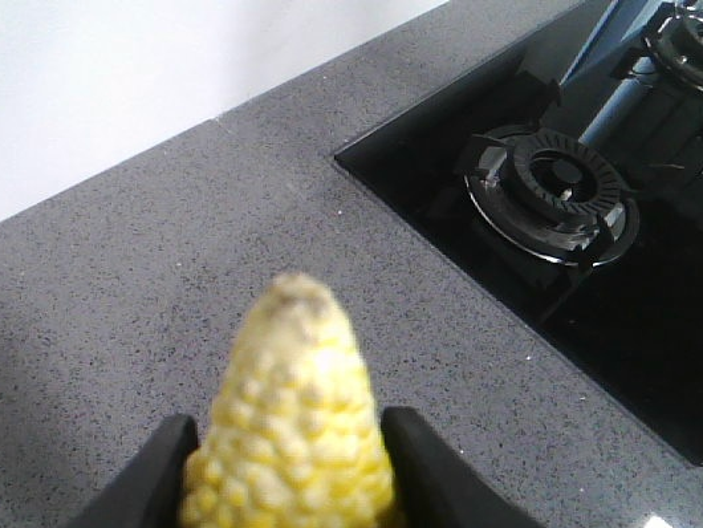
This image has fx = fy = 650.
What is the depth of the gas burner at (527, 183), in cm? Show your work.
Actual span ≈ 18.2 cm
Edges: (464, 149), (633, 241)
Apparent span = √((633 - 464)² + (241 - 149)²) = 192 px
Distance = focal length × actual span / apparent span = 650 × 18.2 / 192 = 61.6 cm
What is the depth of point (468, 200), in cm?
61.6
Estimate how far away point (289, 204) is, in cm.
57.8
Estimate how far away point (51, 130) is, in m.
0.487
